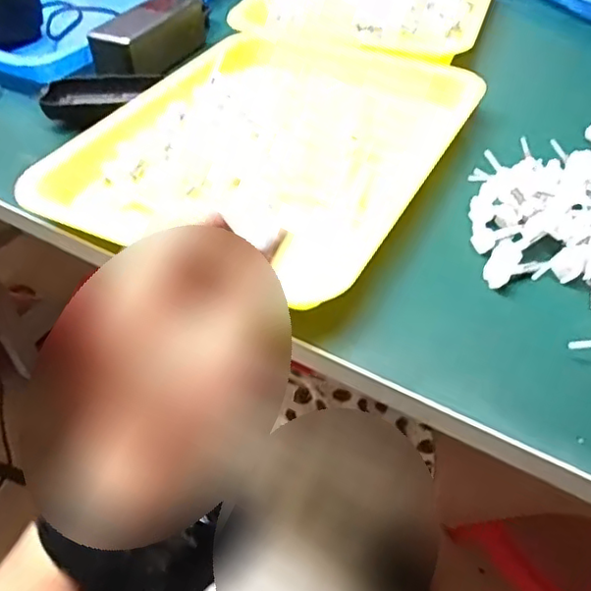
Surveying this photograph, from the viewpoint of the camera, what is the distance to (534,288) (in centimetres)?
38.6

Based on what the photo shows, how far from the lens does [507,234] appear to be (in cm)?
40.6

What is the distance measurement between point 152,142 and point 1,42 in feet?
1.051

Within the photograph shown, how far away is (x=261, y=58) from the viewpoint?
0.592 metres

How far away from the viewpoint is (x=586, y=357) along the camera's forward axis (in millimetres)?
342

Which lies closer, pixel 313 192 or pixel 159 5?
pixel 313 192

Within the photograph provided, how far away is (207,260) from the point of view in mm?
245

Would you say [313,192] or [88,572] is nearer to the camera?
[88,572]

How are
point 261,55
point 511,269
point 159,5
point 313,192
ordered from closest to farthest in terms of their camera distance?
point 511,269 → point 313,192 → point 261,55 → point 159,5

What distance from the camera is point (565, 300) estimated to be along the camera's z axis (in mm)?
376

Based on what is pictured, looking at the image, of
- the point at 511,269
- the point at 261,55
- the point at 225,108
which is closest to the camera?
the point at 511,269

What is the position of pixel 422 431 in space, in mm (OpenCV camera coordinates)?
(120, 128, 567)

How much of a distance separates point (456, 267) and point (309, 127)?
181mm

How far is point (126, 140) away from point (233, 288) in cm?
29.0

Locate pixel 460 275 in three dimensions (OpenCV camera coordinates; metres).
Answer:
(0.108, -0.013, 0.392)

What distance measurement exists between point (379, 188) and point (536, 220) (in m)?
0.114

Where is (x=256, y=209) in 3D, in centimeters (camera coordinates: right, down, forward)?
(-2.8, -6.3, 44.5)

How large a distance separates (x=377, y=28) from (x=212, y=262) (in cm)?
47.6

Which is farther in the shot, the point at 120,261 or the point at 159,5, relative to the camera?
the point at 159,5

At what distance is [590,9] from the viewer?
2.303 feet

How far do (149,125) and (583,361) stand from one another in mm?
374

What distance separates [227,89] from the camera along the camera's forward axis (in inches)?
21.25

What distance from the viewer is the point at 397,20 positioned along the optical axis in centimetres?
63.8
